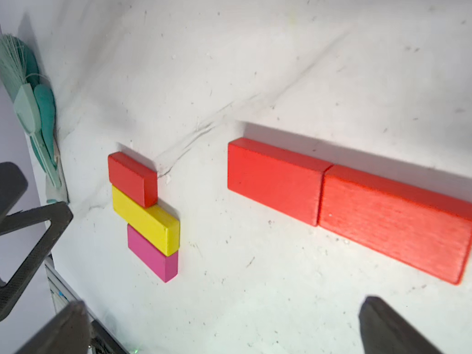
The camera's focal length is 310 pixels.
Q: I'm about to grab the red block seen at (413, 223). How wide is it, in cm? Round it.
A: The red block seen at (413, 223): about 3 cm.
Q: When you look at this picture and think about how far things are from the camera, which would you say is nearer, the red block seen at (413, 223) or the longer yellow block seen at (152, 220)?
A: Should be the red block.
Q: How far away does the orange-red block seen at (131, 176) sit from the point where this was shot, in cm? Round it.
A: Close to 28 cm.
